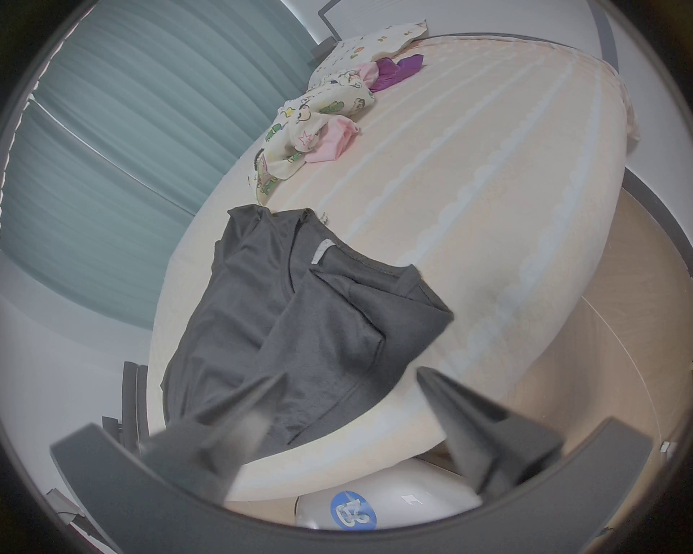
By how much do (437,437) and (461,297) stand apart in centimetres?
9.7

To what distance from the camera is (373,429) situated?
11.1cm

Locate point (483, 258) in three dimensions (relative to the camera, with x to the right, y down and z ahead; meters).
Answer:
(0.099, -0.014, 0.116)

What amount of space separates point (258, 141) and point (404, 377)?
1.192 meters

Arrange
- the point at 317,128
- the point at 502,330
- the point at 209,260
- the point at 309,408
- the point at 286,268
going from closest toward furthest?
the point at 502,330 < the point at 309,408 < the point at 286,268 < the point at 317,128 < the point at 209,260

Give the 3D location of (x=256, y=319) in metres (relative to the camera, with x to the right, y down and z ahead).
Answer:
(-0.105, 0.049, 0.204)

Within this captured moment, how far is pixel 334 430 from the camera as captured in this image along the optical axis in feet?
0.383

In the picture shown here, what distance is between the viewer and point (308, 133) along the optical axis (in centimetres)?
26.3

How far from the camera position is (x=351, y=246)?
0.187m

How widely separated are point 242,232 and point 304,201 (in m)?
0.158

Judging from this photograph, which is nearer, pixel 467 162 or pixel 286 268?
pixel 467 162

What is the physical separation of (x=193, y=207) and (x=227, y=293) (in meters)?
1.616

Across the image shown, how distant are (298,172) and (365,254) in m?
0.262

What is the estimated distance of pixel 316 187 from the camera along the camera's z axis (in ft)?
0.881

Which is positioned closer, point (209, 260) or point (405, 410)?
point (405, 410)

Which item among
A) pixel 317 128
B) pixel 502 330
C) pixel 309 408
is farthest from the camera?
pixel 317 128

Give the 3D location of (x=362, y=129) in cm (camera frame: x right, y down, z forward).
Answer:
(2.9, -26.2, 27.8)

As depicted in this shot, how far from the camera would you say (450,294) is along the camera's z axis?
121mm

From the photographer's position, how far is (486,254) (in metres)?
0.116

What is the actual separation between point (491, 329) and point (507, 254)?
54mm

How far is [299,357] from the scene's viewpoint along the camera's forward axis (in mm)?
151

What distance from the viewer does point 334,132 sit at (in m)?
0.258

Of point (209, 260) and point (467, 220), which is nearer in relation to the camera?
point (467, 220)
